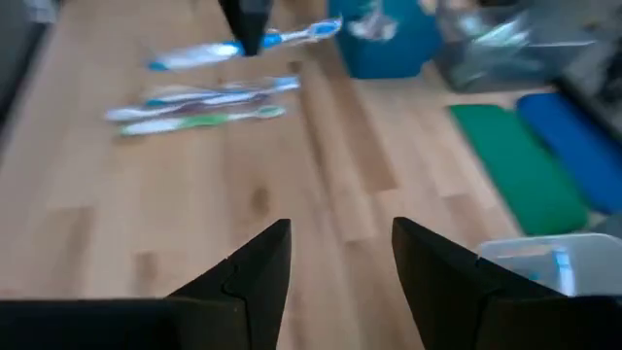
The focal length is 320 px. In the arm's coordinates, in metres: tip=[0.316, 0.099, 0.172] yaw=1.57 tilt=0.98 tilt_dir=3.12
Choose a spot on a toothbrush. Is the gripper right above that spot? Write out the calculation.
Toothbrush: at (158, 125)
Spot straight below the gripper: (322, 326)
Offset right in the image ≈ -0.185 m
Offset up in the image ≈ 0.203 m
Image right, in the arm's axes = (cos(yaw), sin(yaw)) = (cos(1.57), sin(1.57)) = (0.001, 1.000)
Image up, in the arm's axes = (-sin(yaw), cos(yaw)) = (-1.000, 0.001)
Move = offset right × image right + offset up × image up = -0.185 × (0.001, 1.000) + 0.203 × (-1.000, 0.001) = (-0.203, -0.185) m
Goal = tip + move = (0.316, 0.099) + (-0.203, -0.185) = (0.113, -0.086) m
Distance to move = √((-0.203)² + (-0.185)²) = 0.275 m
Lined up (within 0.02 m)? 0.275 ≥ 0.02, so no
